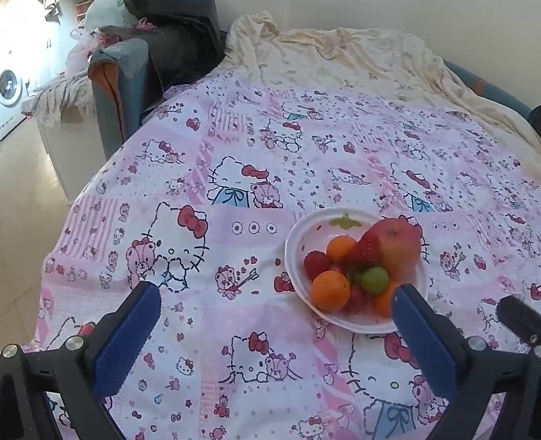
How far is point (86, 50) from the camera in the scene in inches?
22.34

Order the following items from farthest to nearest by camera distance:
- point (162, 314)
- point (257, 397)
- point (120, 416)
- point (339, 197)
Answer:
point (339, 197)
point (162, 314)
point (257, 397)
point (120, 416)

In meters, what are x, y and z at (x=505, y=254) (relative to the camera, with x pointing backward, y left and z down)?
(-0.348, -0.418, 0.068)

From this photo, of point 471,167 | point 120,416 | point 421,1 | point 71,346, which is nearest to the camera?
point 71,346

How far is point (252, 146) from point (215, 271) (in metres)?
0.274

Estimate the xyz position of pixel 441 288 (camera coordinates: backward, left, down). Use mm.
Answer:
(-316, -236, 98)

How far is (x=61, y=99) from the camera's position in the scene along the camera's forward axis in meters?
0.531

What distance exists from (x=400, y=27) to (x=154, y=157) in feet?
5.590

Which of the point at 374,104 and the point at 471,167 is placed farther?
the point at 374,104

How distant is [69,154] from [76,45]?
367 mm

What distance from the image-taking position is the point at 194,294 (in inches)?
10.92

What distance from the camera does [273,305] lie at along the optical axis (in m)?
0.280

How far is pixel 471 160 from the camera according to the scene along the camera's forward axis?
58.6 centimetres

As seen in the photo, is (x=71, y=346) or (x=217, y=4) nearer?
(x=71, y=346)

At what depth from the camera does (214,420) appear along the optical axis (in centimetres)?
18.8

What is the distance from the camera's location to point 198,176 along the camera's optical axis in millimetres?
395

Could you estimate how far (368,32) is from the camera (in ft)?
3.962

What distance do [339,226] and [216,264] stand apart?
185 millimetres

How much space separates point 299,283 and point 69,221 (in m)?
0.316

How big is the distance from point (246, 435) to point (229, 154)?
1.384 feet

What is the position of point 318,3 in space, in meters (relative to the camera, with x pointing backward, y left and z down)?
(-1.178, -0.273, -1.234)

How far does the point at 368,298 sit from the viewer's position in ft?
0.967

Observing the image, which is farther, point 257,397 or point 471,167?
point 471,167
